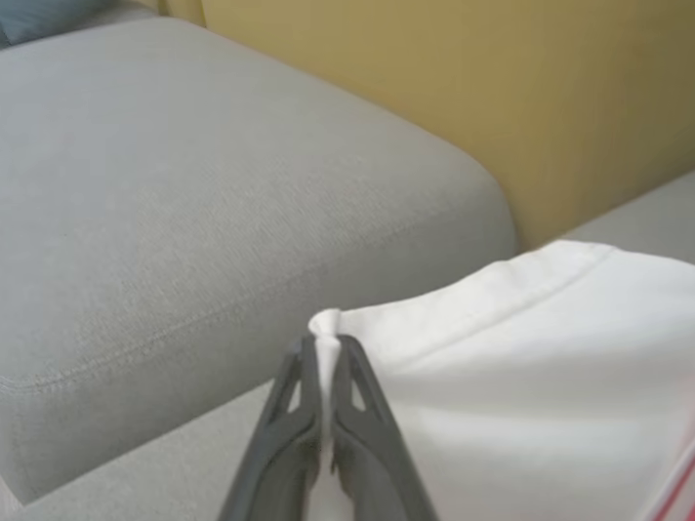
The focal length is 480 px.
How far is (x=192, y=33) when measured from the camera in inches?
41.47

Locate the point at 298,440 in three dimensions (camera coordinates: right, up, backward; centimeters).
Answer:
(-0.8, -2.9, -7.5)

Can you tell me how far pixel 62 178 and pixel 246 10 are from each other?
2.205 ft

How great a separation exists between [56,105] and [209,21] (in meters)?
0.65

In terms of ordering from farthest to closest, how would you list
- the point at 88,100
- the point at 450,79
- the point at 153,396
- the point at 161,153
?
the point at 88,100, the point at 450,79, the point at 161,153, the point at 153,396

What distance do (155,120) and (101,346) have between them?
36.3 cm

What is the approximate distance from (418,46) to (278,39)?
0.41 m

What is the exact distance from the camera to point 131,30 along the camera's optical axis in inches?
42.58

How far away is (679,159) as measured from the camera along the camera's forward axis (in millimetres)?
572

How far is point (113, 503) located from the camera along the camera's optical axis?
0.23 metres

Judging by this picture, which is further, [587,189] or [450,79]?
[450,79]

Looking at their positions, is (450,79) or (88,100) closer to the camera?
(450,79)

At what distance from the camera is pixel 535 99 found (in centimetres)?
52.1

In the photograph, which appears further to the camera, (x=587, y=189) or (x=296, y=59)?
(x=296, y=59)

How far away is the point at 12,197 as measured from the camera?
0.50 m

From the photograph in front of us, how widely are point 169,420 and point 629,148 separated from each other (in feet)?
1.69

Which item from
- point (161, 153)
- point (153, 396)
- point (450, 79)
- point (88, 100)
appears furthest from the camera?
point (88, 100)

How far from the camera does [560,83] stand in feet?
1.62

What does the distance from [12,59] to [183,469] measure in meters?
1.08

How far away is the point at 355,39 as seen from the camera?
74.3 cm

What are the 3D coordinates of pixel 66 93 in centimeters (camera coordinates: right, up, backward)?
(-43.5, 26.0, -73.7)

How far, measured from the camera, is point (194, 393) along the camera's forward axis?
0.37 metres

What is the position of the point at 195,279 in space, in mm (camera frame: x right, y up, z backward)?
(-126, -16, -390)
